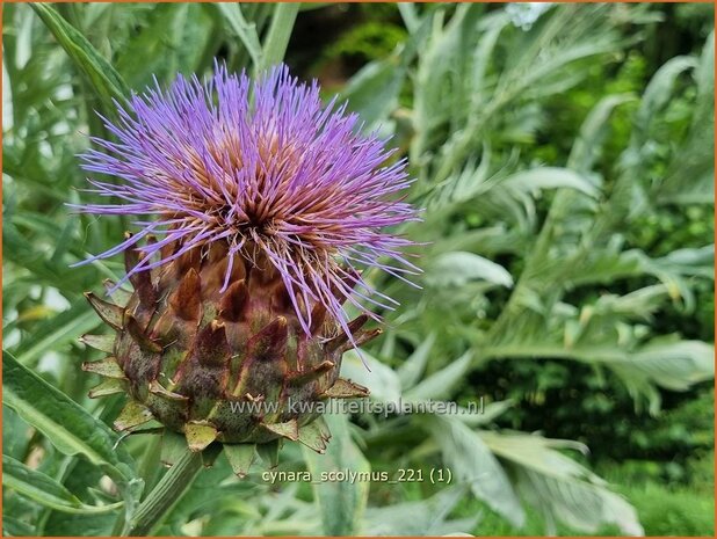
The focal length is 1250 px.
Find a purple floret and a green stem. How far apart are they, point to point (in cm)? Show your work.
Purple floret: pixel (258, 184), depth ≈ 44.9 cm
Green stem: pixel (165, 495), depth ≈ 45.8 cm
Gap across the image ≈ 11.9 cm
Depth gap = 45.8 - 44.9 = 0.9 cm
Distance = sqrt(gap across the image^2 + depth gap^2) = sqrt(11.9^2 + 0.9^2) = 11.9 cm
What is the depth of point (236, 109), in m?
0.458
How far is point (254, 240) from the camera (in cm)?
44.5
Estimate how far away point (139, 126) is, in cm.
44.6
